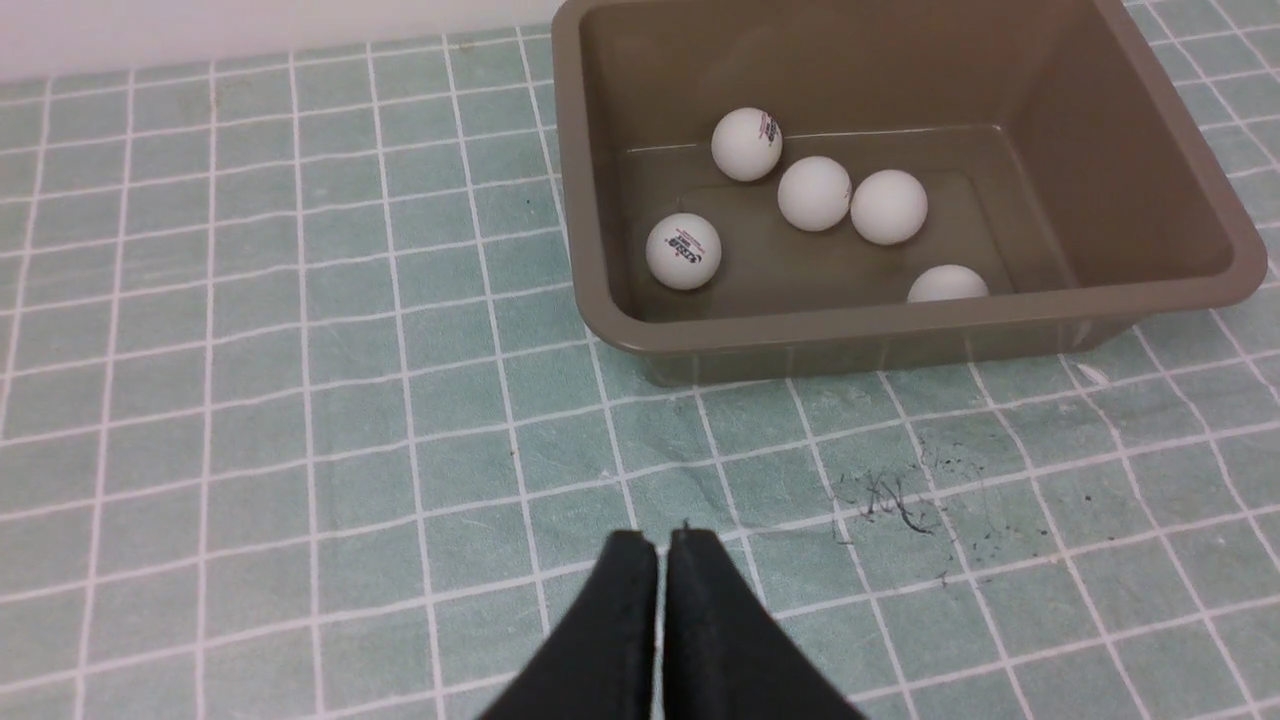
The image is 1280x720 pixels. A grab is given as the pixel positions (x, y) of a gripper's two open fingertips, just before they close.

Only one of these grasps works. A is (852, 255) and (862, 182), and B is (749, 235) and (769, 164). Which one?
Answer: A

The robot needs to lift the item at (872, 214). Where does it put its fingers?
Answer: [[768, 197], [927, 232]]

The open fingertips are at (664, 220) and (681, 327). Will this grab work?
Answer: Yes

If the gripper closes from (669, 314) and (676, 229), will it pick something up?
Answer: Yes

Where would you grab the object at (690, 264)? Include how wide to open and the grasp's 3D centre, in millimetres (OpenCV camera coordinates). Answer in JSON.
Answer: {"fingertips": [[656, 215], [728, 324]], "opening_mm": 81, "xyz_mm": [25, -55, 481]}

